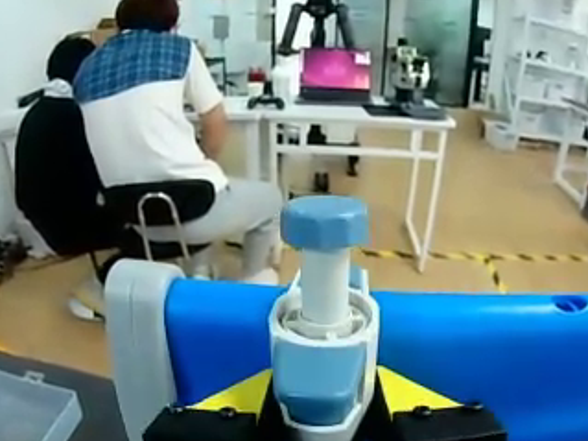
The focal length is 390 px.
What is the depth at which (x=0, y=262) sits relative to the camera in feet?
5.924

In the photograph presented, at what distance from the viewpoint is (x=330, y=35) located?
2.832 meters

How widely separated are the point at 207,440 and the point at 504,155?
3.921m

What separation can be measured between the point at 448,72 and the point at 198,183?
5.236m

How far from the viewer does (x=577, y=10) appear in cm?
317.7

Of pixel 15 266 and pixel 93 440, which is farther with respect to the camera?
pixel 15 266

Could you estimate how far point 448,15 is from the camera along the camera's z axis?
472.5cm

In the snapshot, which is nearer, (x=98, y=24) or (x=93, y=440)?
(x=93, y=440)

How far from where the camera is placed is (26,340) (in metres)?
1.376

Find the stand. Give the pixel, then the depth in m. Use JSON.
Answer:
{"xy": [561, 355], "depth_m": 0.103}

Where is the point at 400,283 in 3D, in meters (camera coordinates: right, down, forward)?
(0.492, 0.291, 1.749)

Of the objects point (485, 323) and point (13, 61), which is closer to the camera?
point (485, 323)

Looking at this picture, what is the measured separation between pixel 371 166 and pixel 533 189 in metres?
1.350

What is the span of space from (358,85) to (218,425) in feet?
6.234

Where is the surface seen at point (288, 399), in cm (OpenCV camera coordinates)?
(-0.2, 4.1, 8.4)

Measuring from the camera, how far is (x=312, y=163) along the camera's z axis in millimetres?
3116

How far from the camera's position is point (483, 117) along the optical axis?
422.4 cm

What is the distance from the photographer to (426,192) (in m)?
2.612
